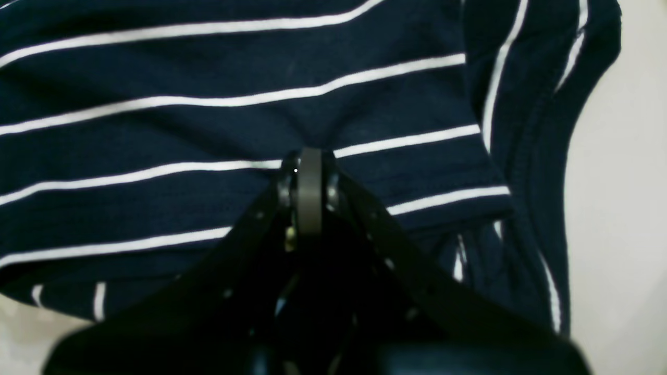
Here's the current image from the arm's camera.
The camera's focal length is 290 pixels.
Q1. Would you say point [471, 358] lies more than 20 millimetres from where the camera is? Answer in JSON.
A1. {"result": true}

Q2. How far back from the lens is point [210, 275] (mm)? Answer in JSON.
A2. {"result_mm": 61}

Q3. Measure the straight-line distance from point [471, 358] to point [210, 275]. (in mm) Answer in JSON.
A3. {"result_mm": 50}

Q4. Point [440, 297] — depth (mm)? Answer in JSON.
A4. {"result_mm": 56}

Q5. What's the camera depth reading for point [391, 249] (mm)? Answer in JSON.
A5. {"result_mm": 69}

Q6. Point [390, 260] closer than 85 millimetres to the lens? Answer in JSON.
A6. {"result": true}

Q7. Point [440, 297] from point [391, 249], distance (mm)? Answer in JSON.
A7. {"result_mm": 17}

